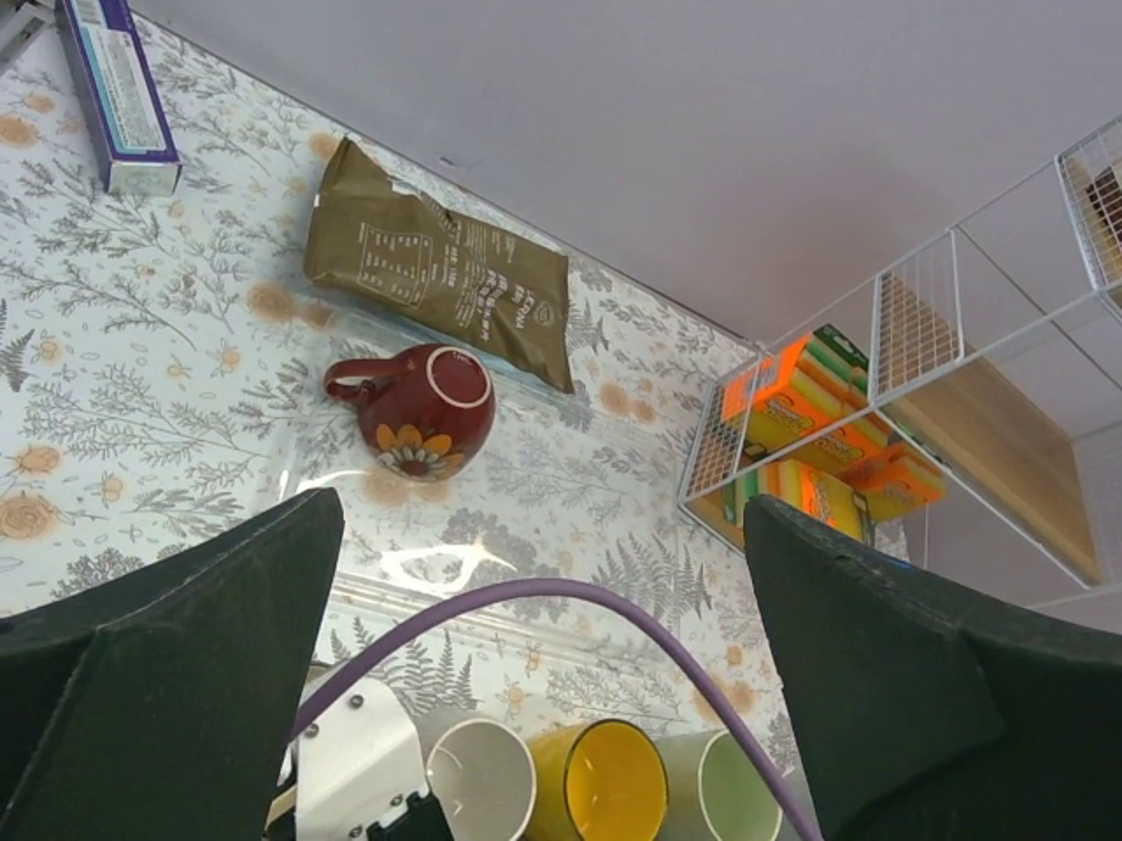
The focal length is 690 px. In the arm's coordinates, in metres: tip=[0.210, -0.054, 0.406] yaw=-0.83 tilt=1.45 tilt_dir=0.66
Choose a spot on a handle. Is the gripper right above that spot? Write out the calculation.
Handle: pixel (353, 368)
Going straight down, the gripper lands at: (203, 722)
Gap right in the image ~ 0.040 m
Gap up in the image ~ 0.255 m
Image right, in the arm's axes = (cos(yaw), sin(yaw)) = (cos(-0.83), sin(-0.83)) = (0.675, -0.738)
Image up, in the arm's axes = (-sin(yaw), cos(yaw)) = (0.738, 0.675)
Move = gap right * image right + gap up * image up = 0.040 * (0.675, -0.738) + 0.255 * (0.738, 0.675) = (0.215, 0.143) m
Target = tip + move = (0.210, -0.054) + (0.215, 0.143) = (0.425, 0.089) m
Length of the move = sqrt(0.215**2 + 0.143**2) = 0.258 m
Lined up (within 0.02 m)? 0.258 >= 0.02, so no
